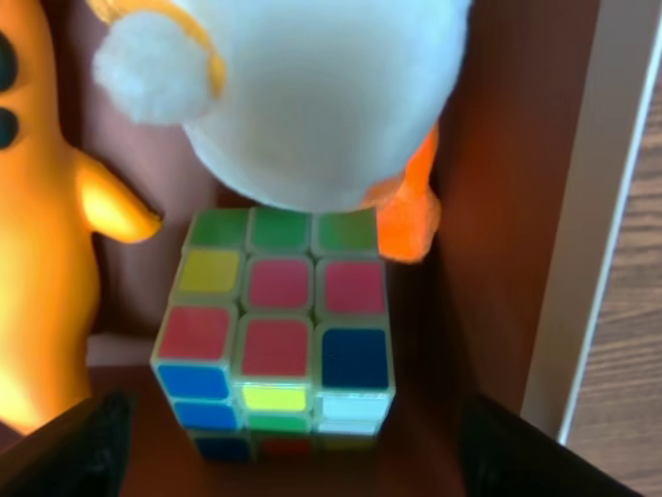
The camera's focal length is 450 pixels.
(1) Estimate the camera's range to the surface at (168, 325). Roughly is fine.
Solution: 0.11 metres
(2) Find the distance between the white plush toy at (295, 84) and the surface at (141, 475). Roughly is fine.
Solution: 0.12 metres
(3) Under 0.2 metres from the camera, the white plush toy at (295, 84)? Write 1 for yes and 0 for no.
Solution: 1
